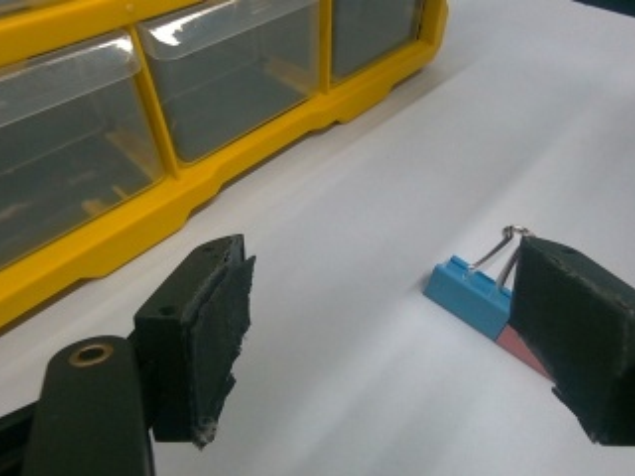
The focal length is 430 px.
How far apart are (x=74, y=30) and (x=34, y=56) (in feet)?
0.054

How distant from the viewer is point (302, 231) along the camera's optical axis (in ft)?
0.814

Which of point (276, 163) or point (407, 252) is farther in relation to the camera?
point (276, 163)

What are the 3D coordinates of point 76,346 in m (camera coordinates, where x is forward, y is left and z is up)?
(0.068, 0.037, -0.017)

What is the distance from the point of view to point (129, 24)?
0.175 m

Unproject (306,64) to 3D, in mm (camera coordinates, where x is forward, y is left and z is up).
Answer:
(273, 6, 110)

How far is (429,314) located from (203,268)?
15.2 cm

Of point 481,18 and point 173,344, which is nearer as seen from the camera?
point 173,344

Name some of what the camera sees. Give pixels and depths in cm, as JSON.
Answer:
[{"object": "blue binder clip", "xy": [467, 292], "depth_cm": 20.1}]

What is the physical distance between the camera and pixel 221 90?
233mm

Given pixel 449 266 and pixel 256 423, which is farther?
pixel 449 266

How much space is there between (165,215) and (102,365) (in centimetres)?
18.0

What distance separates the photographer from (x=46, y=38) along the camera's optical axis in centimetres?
15.6

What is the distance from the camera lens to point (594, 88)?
14.02 inches

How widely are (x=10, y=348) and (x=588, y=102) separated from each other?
16.64 inches

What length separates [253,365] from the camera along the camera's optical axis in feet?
0.641

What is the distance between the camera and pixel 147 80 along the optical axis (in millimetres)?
192

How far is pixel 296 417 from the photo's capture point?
18.0 cm
